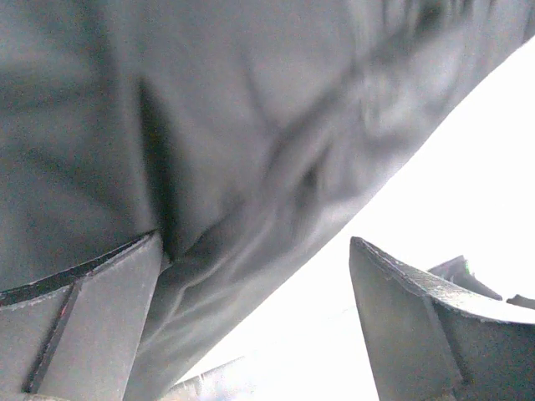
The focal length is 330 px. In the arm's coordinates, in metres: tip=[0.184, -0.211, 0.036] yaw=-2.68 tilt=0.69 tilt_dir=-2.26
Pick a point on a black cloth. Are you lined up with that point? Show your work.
Black cloth: at (232, 127)
Where the gripper would land if it went straight down: (233, 222)
Error right in the picture ≈ 0.006 m
Error up in the picture ≈ 0.046 m
Picture right, in the arm's axes = (cos(yaw), sin(yaw)) = (cos(-2.68), sin(-2.68)) = (-0.895, -0.445)
Picture up, in the arm's axes = (-sin(yaw), cos(yaw)) = (0.445, -0.895)
Move = error right × picture right + error up × picture up = 0.006 × (-0.895, -0.445) + 0.046 × (0.445, -0.895) = (0.015, -0.044) m
New position = tip + move = (0.184, -0.211) + (0.015, -0.044) = (0.199, -0.255) m
Distance to move = √(0.015² + (-0.044)²) = 0.046 m
Lined up (within 0.02 m)? 0.046 ≥ 0.02, so no
